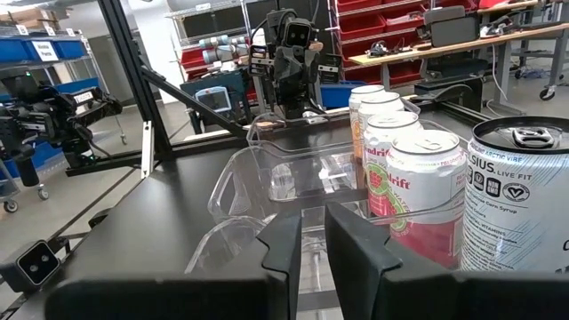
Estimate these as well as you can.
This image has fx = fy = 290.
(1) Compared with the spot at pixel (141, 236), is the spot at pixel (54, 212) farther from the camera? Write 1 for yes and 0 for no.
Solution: 1
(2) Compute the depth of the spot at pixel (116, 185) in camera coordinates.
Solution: 2.99 m
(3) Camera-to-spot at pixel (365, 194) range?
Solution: 0.43 m
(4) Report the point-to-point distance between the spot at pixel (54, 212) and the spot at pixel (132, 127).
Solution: 1.95 m
